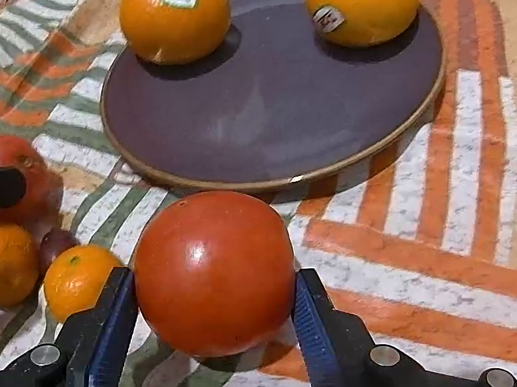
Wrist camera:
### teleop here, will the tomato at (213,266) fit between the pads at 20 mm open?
no

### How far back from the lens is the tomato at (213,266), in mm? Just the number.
98

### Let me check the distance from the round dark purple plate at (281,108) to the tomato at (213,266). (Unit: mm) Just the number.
118

